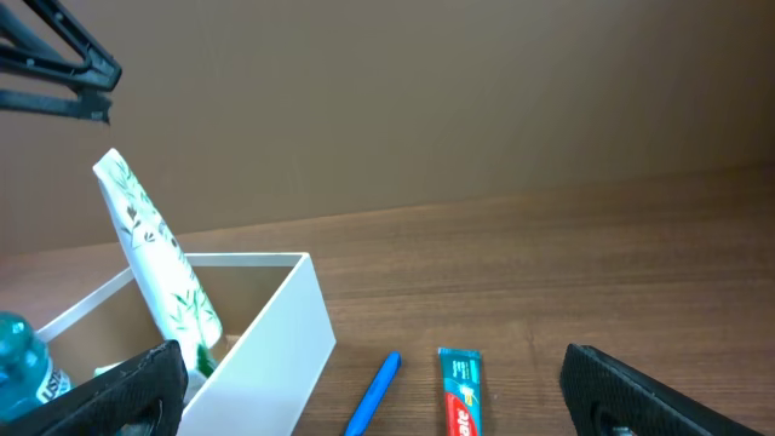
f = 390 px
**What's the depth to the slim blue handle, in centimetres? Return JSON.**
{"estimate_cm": 29.3}

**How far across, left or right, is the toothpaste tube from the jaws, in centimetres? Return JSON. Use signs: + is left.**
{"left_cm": -6.3}

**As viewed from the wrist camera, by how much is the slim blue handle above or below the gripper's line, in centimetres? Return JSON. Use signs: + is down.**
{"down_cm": 17.8}

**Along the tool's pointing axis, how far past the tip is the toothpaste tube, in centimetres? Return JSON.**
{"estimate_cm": 17.1}

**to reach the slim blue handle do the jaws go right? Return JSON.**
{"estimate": false}

